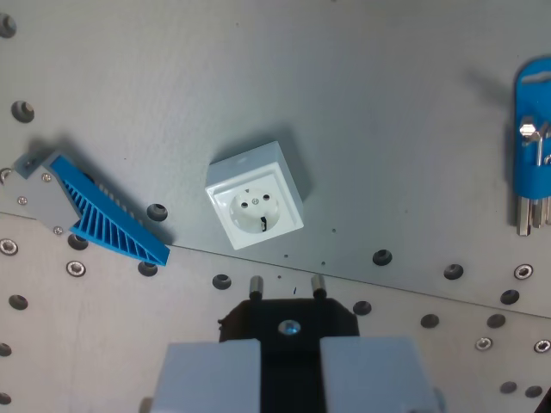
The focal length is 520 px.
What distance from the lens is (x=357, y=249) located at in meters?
0.477

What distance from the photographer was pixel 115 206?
0.447 meters

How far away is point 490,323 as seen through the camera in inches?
20.41

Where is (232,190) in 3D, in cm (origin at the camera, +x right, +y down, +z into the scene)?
(-3.5, -1.9, 39.8)

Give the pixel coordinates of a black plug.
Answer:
(288, 320)

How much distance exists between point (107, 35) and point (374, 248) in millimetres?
290

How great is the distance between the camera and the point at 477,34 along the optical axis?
38.9 centimetres

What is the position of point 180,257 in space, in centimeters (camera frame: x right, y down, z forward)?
(-9.1, 4.0, 48.3)

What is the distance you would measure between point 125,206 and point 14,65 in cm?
14.2

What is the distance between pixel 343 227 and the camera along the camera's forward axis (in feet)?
1.530

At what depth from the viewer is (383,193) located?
17.74 inches

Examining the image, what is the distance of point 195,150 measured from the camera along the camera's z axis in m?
0.433

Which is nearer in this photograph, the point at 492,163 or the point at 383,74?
the point at 383,74

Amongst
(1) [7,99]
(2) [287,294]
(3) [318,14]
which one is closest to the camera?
(3) [318,14]

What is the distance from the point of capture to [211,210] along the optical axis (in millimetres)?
459

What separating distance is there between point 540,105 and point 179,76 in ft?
0.933

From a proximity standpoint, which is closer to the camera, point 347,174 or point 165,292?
point 347,174

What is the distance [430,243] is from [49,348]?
402 mm

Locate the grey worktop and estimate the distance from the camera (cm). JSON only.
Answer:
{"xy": [371, 129], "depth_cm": 42.3}
